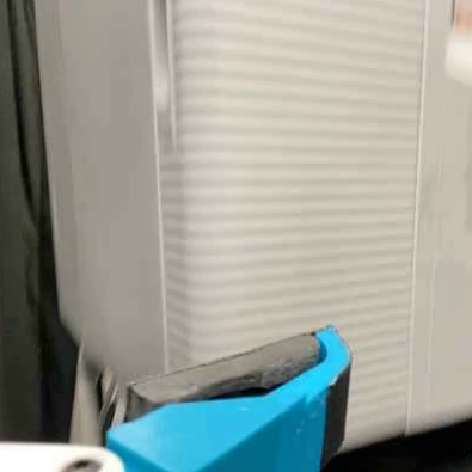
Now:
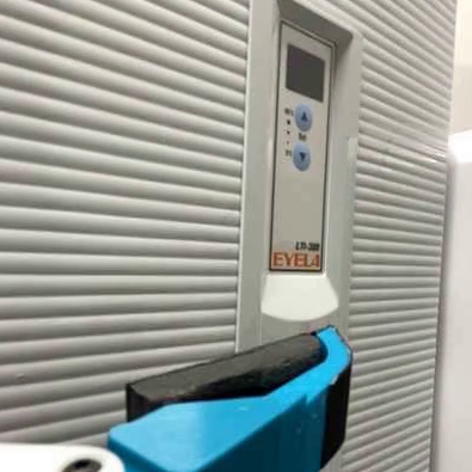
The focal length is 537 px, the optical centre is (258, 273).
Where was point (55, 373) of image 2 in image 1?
[264, 58]
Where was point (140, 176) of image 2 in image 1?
out of view
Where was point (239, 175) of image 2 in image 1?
out of view
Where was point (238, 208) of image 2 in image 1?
out of view
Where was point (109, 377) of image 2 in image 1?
[306, 70]
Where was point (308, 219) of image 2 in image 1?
out of view
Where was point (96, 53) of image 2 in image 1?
out of view
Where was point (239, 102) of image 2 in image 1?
out of view
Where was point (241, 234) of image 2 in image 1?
out of view
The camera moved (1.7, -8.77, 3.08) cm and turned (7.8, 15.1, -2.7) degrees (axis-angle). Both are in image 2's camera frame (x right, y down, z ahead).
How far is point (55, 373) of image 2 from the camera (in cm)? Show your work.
Same point in image 1: (264, 58)
Lens distortion: small
Corrected for the turn = (264, 58) rotated by (-7.8, -15.1, 2.7) degrees = (131, 131)
Parallax in y = 131 - 373 = -242 px
Pixels from centre = 131 - 273 = -142 px
Depth = (focal length * move down - pixels from centre * move ahead) / parallax = (537 * (-8.77) - (-142) * 3.08) / (-242) = (-4709.49 - (-437.36)) / (-242) = -4272.13 / (-242) = 17.7 cm
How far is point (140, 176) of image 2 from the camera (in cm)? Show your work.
Same point in image 1: out of view, so can't triangulate
Depth ~ 19.2 cm
